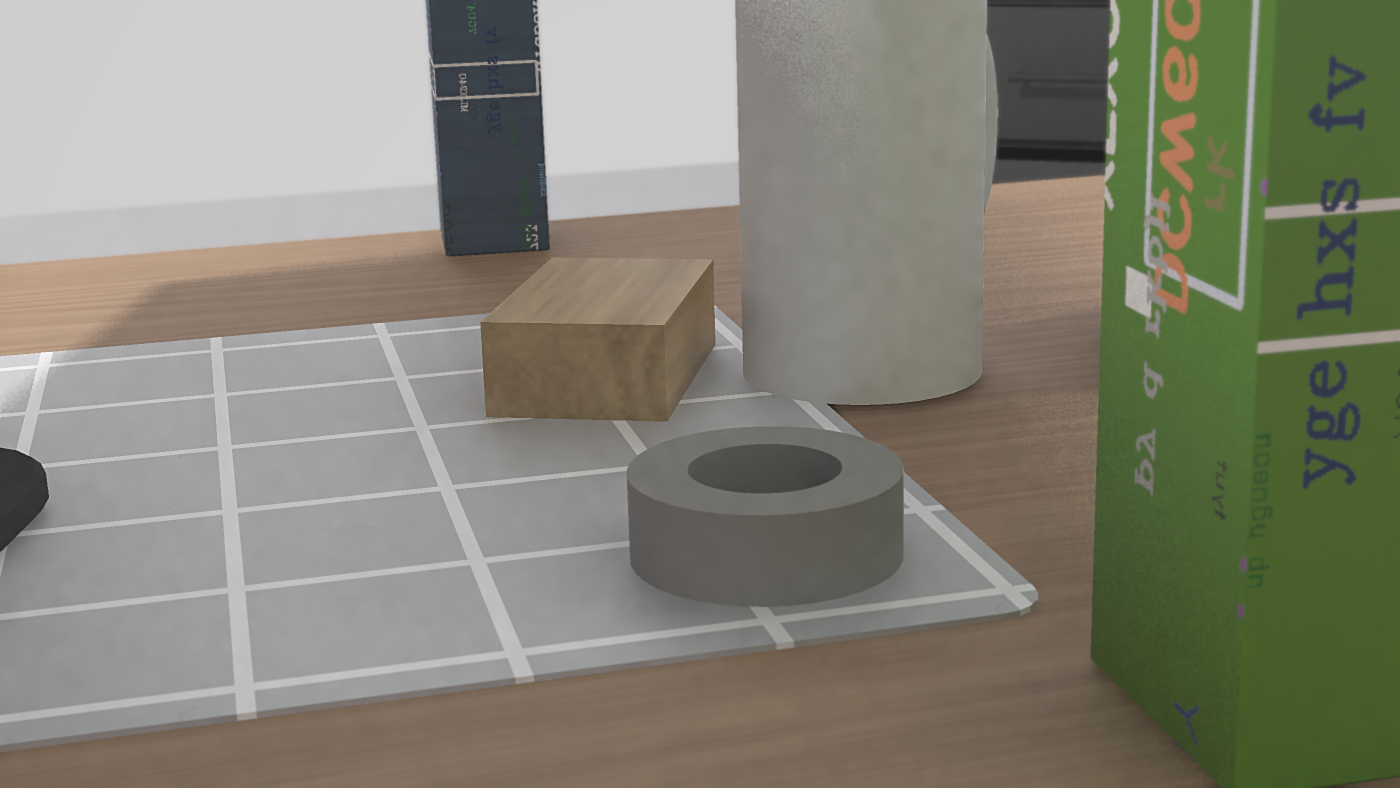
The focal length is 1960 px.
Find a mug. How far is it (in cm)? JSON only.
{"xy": [863, 195], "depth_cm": 49.6}
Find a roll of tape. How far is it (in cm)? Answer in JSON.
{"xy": [767, 530], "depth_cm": 37.9}
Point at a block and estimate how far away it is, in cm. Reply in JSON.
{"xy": [599, 339], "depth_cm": 49.9}
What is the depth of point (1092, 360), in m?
0.552
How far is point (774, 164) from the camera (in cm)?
50.4
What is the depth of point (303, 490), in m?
0.459
